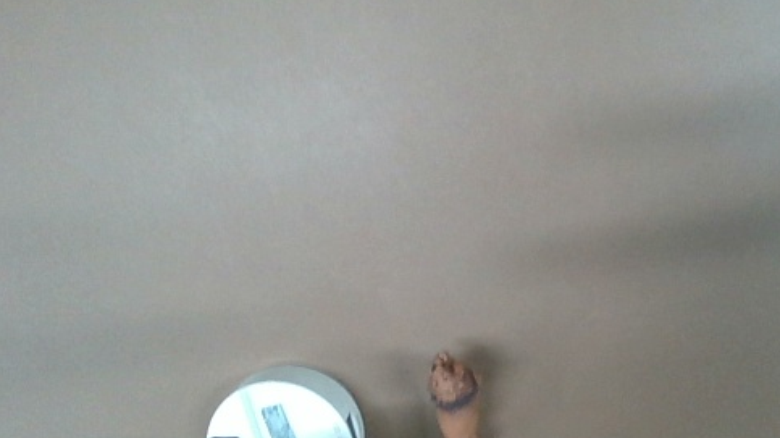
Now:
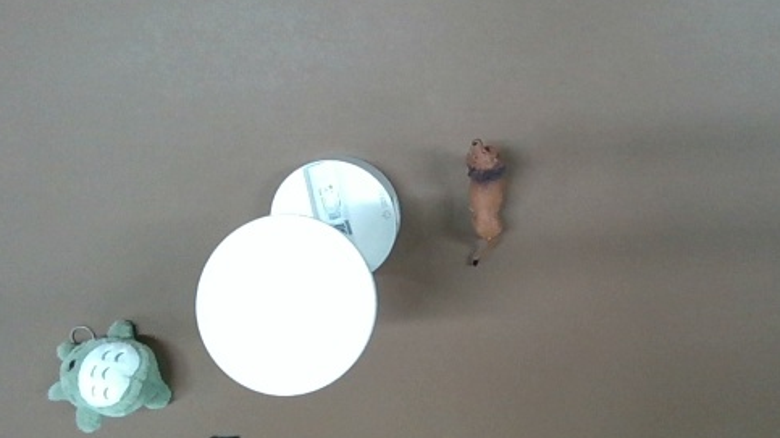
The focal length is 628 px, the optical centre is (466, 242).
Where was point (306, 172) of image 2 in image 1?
[244, 395]
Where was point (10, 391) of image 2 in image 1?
out of view
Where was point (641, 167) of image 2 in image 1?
[652, 358]
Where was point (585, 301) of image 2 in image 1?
out of view
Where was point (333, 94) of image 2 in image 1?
[274, 295]
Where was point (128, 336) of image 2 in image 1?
out of view
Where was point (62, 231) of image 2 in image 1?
out of view
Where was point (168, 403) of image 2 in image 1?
out of view
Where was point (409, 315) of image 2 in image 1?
out of view
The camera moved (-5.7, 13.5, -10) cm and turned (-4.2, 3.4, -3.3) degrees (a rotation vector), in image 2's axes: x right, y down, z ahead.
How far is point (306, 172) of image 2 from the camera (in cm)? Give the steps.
In image 1: (244, 395)
Lens distortion: small
Corrected for the turn = (244, 395) rotated by (4.2, -3.4, 3.3) degrees = (197, 336)
Parallax in y = 336 - 172 = 164 px
Pixels from centre = 336 - 242 = 94 px
Depth = (focal length * move down - pixels from centre * move ahead) / parallax = (628 * 13.5 - 94 * (-10)) / 164 = (8478 - (-940)) / 164 = 9418 / 164 = 57.4 cm
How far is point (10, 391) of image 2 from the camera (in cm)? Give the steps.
In image 1: out of view, so can't triangulate
Depth by eye: about 66.4 cm
